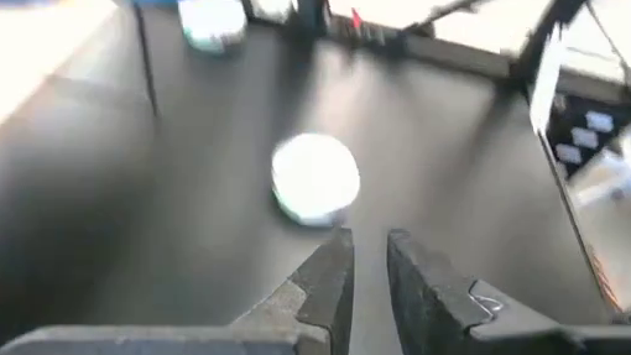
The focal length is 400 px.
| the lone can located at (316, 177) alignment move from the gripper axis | left 3.0 centimeters, down 8.5 centimeters |
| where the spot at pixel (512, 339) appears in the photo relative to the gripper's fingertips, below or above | below |
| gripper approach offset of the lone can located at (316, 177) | 28.3 centimeters |
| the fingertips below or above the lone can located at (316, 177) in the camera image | below |
